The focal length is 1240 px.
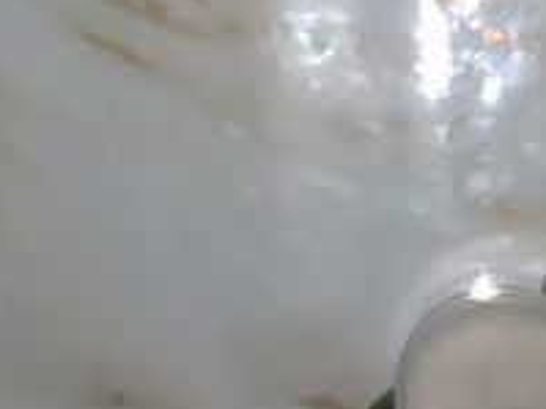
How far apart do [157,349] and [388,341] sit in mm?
82

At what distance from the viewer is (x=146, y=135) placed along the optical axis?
45.0cm

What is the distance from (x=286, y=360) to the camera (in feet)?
1.455

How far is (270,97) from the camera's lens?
0.443m

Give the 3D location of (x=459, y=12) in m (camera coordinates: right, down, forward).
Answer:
(0.065, -0.068, 0.432)

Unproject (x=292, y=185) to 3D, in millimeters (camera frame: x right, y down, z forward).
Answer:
(7, -7, 442)

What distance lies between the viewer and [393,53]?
436 mm

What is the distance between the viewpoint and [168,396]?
450 mm

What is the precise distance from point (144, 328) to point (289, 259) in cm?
5.7

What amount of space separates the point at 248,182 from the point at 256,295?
0.040 meters

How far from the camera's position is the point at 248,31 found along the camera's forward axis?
0.443 metres

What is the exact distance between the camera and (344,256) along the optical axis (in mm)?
440

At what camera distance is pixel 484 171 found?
43.2 centimetres

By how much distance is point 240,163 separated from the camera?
445mm

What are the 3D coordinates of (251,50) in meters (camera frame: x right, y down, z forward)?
(-0.007, -0.054, 0.443)
